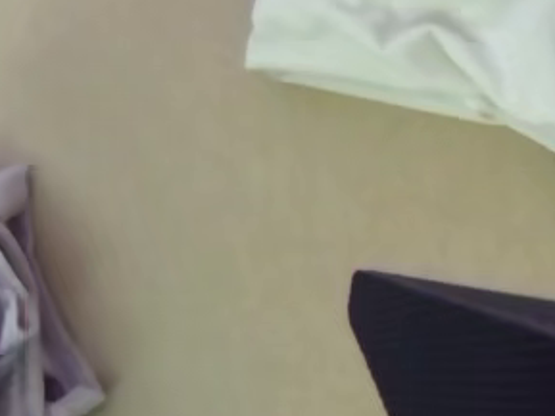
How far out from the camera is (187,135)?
362 mm

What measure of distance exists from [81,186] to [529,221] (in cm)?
25.3

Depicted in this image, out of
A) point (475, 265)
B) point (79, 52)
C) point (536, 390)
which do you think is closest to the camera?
point (536, 390)

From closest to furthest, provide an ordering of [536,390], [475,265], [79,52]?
[536,390]
[475,265]
[79,52]

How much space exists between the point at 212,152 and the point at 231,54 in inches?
2.15

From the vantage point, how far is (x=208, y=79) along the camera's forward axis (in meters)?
0.36

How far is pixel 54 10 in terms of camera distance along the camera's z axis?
37.4 centimetres

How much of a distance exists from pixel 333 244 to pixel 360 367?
6.9 centimetres

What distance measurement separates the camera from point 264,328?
0.36 meters

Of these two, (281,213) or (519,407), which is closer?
(519,407)

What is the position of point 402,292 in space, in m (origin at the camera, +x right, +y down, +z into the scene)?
(0.018, 0.013, 0.096)

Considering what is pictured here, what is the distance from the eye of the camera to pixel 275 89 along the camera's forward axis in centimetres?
35.0

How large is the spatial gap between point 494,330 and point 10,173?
0.35 m

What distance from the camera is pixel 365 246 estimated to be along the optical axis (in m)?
0.35

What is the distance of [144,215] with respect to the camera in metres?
0.37

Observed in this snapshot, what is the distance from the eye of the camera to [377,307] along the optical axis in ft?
0.34

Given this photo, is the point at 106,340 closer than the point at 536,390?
No

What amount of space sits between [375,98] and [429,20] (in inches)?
2.33

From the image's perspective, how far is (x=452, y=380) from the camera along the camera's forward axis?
3.29 inches

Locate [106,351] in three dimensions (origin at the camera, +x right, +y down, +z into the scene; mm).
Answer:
(-100, 88, 382)

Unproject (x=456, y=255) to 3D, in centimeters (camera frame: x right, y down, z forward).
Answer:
(9.4, 2.6, 33.7)

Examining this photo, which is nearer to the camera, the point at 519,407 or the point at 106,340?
the point at 519,407

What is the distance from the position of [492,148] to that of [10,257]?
273 millimetres
